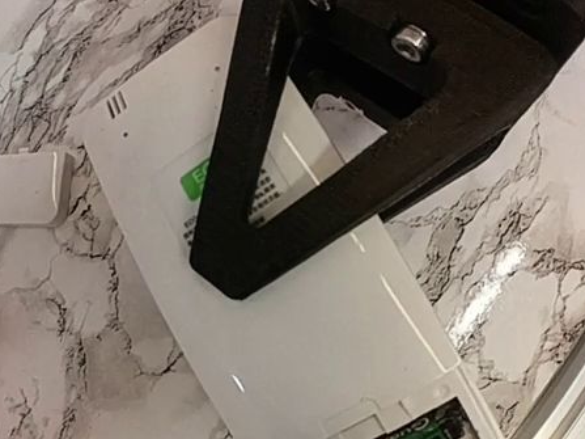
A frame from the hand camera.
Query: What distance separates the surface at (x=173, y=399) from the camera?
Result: Approximately 0.187 meters.
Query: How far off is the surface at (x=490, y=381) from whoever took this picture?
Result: That's 0.187 meters.
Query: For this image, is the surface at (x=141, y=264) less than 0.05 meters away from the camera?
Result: no
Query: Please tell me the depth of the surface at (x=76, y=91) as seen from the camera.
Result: Depth: 0.212 meters.
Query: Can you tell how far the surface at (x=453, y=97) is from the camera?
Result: The camera is 0.073 meters from the surface at (x=453, y=97).
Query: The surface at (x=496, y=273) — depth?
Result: It's 0.196 meters away.
